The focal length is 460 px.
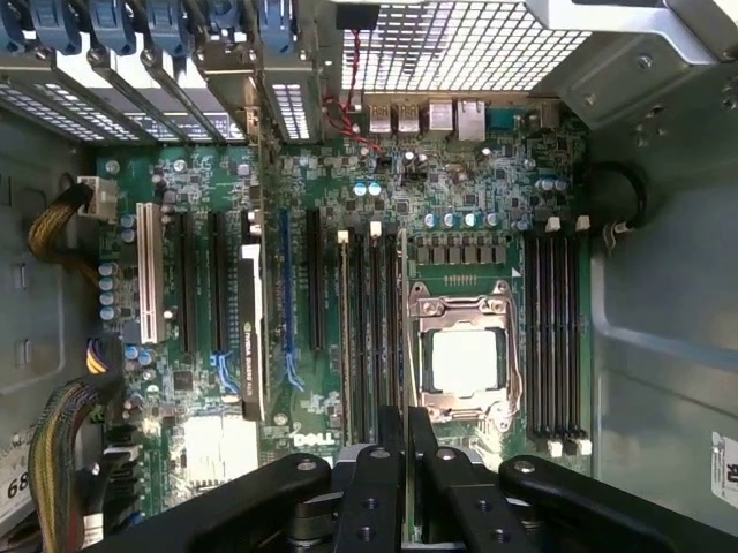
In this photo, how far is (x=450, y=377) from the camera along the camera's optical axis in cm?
29.6

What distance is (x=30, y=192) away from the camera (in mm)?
235

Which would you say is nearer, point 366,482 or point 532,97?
point 366,482

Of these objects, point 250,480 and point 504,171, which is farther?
point 504,171

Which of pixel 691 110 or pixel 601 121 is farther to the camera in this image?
pixel 601 121

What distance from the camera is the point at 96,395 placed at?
0.22 meters

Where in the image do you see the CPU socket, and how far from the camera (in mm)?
(467, 361), 297 mm

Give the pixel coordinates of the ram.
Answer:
(403, 333)

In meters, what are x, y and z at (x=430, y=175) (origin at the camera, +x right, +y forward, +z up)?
(0.041, 0.299, 0.070)

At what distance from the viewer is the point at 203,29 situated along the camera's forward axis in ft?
0.58

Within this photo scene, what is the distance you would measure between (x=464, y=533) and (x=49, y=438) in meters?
0.21

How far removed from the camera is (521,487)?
0.10 meters

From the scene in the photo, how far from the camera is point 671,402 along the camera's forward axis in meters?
0.24

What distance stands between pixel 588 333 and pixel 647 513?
249 mm

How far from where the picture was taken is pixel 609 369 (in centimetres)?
29.4

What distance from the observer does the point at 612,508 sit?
0.273ft

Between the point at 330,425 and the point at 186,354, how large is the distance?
0.10 m

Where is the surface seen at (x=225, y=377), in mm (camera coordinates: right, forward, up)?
(-89, 282, -60)

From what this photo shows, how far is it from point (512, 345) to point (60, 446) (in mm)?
259
